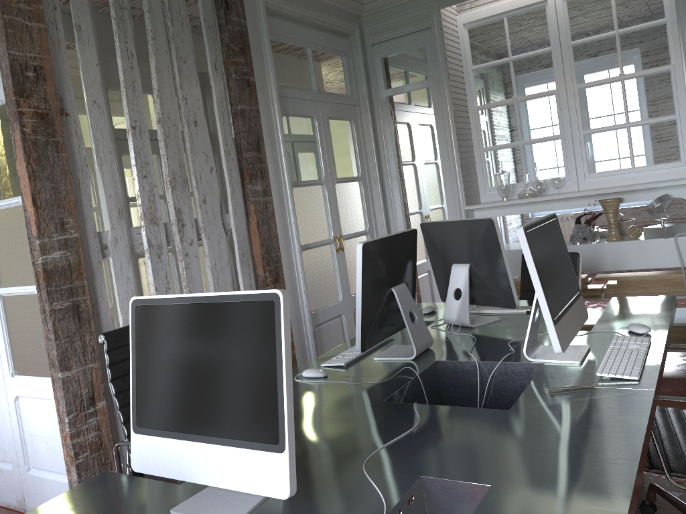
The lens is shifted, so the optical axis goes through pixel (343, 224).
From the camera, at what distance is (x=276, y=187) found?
3.55 meters

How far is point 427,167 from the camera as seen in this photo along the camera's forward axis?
5625 mm

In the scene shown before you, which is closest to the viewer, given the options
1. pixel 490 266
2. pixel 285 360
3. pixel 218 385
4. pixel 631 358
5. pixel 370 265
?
pixel 285 360

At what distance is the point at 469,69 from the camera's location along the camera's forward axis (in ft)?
15.1

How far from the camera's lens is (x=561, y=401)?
166 cm

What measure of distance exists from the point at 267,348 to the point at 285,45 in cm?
302

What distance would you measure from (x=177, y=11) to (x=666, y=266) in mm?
3270

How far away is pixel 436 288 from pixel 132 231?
3.35 m

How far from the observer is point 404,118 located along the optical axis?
17.2 ft

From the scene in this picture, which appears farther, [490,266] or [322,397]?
[490,266]

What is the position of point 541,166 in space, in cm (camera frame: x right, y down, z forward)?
(148, -42, 442)

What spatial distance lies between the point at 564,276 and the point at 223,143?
1951mm

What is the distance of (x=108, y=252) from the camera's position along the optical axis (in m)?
2.60

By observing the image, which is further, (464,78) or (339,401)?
(464,78)

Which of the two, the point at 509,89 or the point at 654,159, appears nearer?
the point at 654,159

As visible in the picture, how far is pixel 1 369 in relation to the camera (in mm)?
3054

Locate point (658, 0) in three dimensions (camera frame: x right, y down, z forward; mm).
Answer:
(2083, -1476, 3913)

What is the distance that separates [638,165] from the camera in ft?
13.4

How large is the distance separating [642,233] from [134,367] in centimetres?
375

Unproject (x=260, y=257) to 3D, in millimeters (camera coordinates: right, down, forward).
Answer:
(-471, 191, 3376)

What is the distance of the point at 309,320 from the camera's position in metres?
3.66

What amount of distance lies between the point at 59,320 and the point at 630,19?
391 centimetres

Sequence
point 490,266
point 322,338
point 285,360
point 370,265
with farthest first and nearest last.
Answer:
point 322,338 > point 490,266 > point 370,265 > point 285,360
